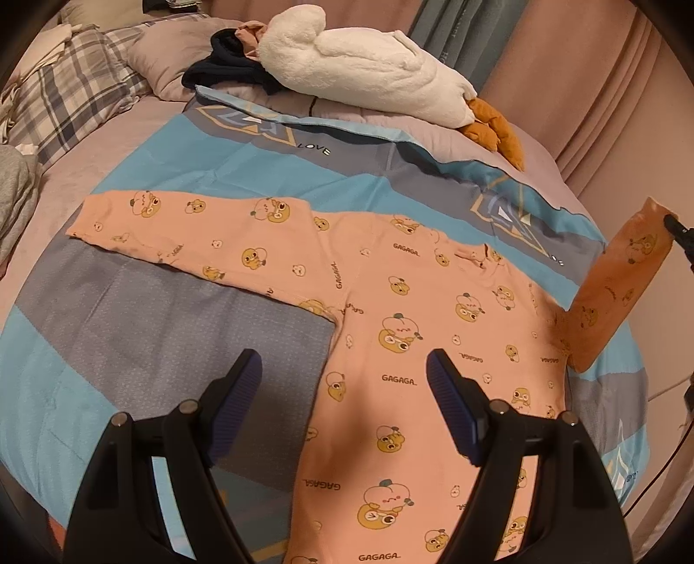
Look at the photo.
Relative to the camera, the small peach long-sleeved shirt at (x=412, y=338) sits at a depth of 25.6 centimetres.
The white plush duck at (x=360, y=64) sits 36.6 centimetres from the camera.
From the small peach long-sleeved shirt at (x=412, y=338) to the white plush duck at (x=360, y=64) it is 47.1 centimetres.
In the depth comparison of point (x=171, y=106) and point (x=548, y=123), the closer one is point (x=171, y=106).
